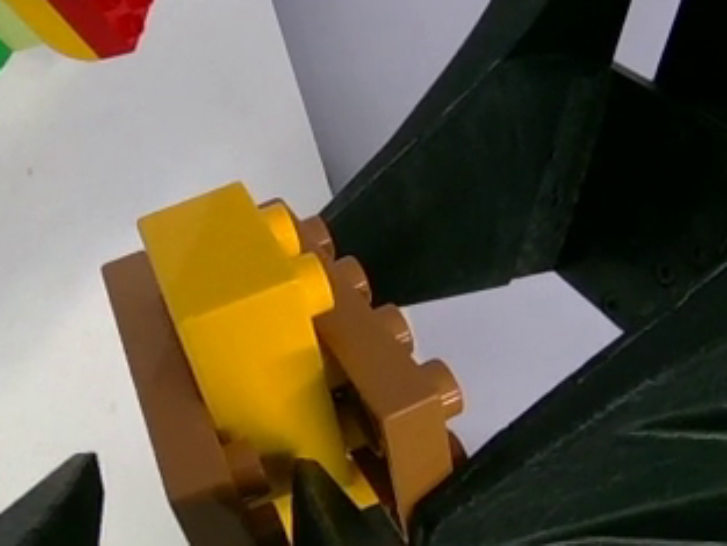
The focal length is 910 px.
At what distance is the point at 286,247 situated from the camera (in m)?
0.143

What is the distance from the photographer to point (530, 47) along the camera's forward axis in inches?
7.39

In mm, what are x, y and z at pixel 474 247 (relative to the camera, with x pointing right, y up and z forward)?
(24, 5, 209)

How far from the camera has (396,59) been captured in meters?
0.684

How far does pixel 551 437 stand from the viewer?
136 millimetres

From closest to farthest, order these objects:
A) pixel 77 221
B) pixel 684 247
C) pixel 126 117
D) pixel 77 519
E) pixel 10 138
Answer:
pixel 77 519
pixel 684 247
pixel 10 138
pixel 77 221
pixel 126 117

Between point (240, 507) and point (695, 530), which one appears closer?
point (240, 507)

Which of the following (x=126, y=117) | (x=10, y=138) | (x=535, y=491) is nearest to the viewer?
(x=535, y=491)

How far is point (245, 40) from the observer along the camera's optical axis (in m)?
0.615

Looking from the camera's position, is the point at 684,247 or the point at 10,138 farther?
the point at 10,138

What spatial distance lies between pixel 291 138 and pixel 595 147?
0.476m

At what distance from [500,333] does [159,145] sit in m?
0.394

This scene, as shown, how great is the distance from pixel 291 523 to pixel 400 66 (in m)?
0.578

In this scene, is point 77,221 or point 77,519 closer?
point 77,519

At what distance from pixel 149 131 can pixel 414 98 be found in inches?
9.72

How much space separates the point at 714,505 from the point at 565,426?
0.134 feet

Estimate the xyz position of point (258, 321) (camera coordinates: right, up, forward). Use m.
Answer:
(-0.015, -0.007, 0.131)

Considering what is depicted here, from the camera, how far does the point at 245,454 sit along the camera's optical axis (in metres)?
0.135

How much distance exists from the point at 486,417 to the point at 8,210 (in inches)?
22.24

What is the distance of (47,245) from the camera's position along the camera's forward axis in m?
0.431

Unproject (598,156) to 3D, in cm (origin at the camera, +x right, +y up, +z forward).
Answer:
(4.9, 2.4, 20.7)

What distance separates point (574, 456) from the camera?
13.9 cm

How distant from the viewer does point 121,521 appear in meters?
0.469
